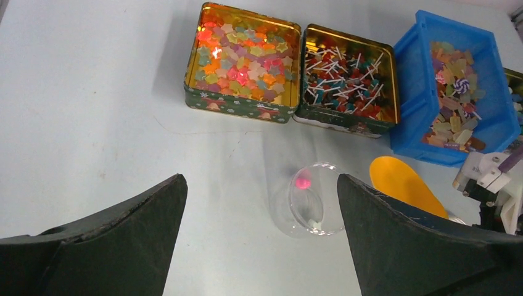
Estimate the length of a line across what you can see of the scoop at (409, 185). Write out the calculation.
True span ≈ 9.2 cm
Opposite edges: (370, 165), (437, 199)
Apparent span = √((437 - 370)² + (199 - 165)²) = 75 px
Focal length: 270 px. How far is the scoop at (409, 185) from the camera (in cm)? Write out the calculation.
Distance = focal length · true span / apparent span = 270 · 9.2 / 75 = 33.1 cm
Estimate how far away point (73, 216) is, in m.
0.33
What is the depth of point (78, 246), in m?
0.06
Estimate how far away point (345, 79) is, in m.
0.49
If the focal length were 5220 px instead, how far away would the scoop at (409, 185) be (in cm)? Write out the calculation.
Distance = focal length · true span / apparent span = 5220 · 9.2 / 75 = 640.3 cm
